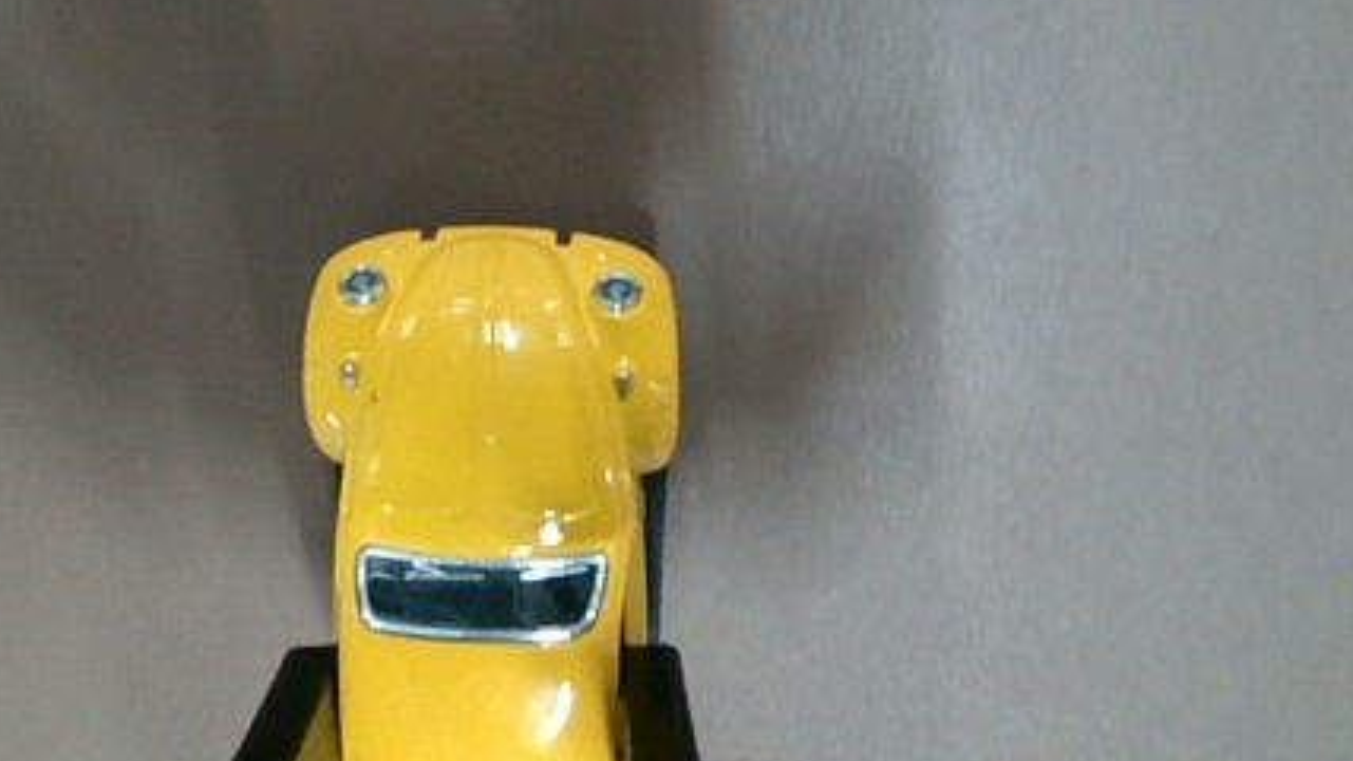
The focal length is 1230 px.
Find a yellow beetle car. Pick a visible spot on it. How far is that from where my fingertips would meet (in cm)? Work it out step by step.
Where the fingertips would meet: at (485, 705), depth ≈ 16.4 cm
Yellow beetle car: at (489, 366), depth ≈ 14.1 cm
Forward = object depth - fingertip depth = 14.1 - 16.4 = -2.3 cm
Right of the fingertips ≈ 0.2 cm
Down from the fingertips ≈ -4.7 cm
Straight-line distance = √(forward² + right² + down²) = √((-2.3)² + 0.2² + (-4.7)²) = 5.2 cm
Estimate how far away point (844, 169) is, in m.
0.15
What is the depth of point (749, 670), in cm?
17.6
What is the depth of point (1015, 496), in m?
0.16
